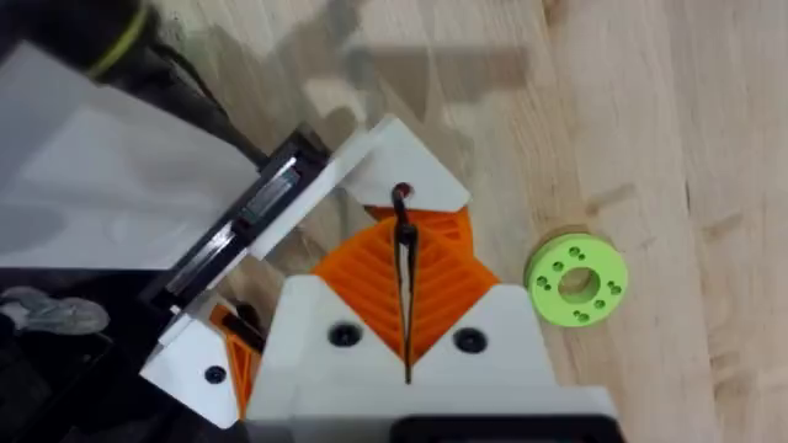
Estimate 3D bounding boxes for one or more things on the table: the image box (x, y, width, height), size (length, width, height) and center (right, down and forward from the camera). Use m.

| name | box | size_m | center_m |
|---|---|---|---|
| green round disc | [525, 234, 103, 93] | [0.087, 0.082, 0.023] | [0.159, 0.050, 0.400] |

